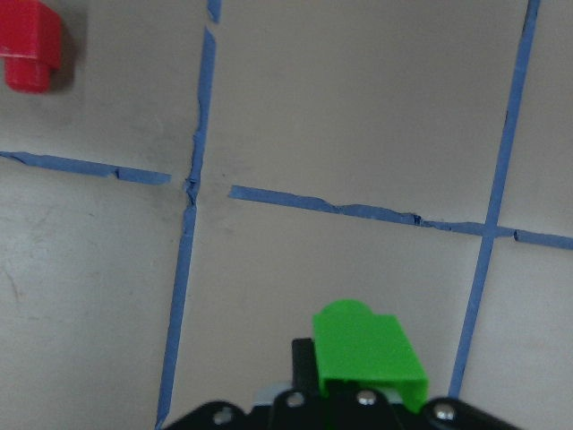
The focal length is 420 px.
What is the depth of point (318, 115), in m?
0.318
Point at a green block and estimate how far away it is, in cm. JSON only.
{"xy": [363, 347], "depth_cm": 13.5}
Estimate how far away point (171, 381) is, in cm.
34.0
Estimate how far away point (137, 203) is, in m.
0.320
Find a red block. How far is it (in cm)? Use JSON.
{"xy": [30, 27], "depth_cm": 26.9}
